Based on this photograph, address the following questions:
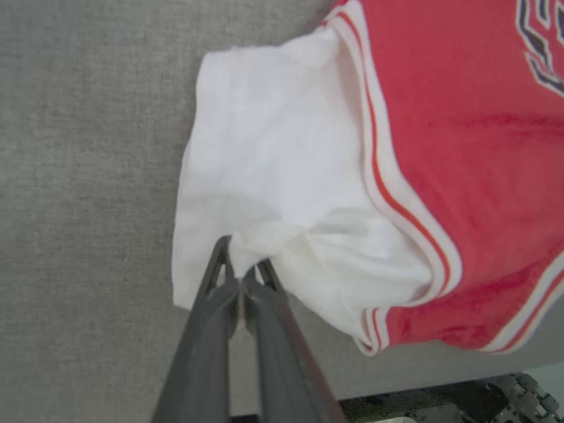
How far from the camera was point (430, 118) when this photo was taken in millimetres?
156

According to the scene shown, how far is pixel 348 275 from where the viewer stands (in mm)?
143

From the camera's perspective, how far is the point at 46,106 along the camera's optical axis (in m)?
0.100

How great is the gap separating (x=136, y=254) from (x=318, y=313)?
8.4 cm

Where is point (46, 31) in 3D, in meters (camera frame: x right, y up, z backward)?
(-0.085, 0.066, -0.096)

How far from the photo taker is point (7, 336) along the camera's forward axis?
0.106m

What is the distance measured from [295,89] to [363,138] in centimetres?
4.0

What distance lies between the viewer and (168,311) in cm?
12.4

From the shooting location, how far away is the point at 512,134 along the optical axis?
0.172 meters

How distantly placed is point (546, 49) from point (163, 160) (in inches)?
8.22

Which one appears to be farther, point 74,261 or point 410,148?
point 410,148

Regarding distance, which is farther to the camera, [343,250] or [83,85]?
[343,250]

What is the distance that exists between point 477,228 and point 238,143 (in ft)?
0.420

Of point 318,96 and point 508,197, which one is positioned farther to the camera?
point 508,197

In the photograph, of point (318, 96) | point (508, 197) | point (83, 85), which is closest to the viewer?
point (83, 85)

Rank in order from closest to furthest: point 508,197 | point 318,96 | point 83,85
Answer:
point 83,85 < point 318,96 < point 508,197

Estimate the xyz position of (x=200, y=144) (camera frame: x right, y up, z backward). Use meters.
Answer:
(-0.031, 0.026, -0.114)

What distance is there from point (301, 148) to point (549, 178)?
0.475 feet

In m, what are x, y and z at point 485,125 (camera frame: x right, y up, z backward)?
(0.105, 0.044, -0.167)

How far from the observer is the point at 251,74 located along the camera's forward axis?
4.60 inches

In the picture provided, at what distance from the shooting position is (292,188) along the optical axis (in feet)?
0.439

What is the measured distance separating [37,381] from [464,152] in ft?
0.722

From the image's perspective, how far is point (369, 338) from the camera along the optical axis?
0.151m
